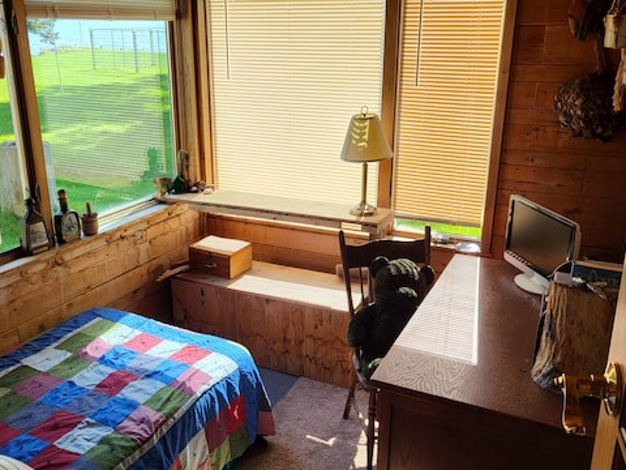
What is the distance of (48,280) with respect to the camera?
2.68 metres

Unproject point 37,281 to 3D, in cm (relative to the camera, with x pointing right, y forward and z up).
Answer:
(-126, 261, -21)

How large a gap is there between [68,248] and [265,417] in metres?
1.23

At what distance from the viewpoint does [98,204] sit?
10.1 feet

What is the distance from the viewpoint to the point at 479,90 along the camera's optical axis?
2851 mm

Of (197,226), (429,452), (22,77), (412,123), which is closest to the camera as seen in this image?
(429,452)

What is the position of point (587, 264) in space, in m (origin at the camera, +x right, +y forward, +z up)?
(0.97, 2.12, -0.10)

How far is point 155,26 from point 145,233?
3.81ft

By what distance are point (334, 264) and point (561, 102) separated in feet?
4.85

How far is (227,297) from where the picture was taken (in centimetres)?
325

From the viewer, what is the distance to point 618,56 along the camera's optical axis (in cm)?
249

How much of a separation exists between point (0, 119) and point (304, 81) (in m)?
1.56

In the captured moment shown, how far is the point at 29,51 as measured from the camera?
2.49 meters

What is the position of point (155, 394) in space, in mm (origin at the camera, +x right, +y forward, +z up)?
(-595, 2184, -604)

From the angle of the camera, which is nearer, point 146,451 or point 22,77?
point 146,451

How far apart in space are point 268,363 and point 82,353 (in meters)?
1.15

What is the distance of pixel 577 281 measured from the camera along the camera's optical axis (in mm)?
1717

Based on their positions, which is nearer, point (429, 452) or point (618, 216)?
point (429, 452)

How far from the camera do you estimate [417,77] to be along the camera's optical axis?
2.97 metres

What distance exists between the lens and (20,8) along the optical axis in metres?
2.40

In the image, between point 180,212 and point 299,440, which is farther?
point 180,212

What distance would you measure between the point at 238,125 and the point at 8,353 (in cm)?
179

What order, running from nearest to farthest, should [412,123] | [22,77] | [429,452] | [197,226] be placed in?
[429,452], [22,77], [412,123], [197,226]
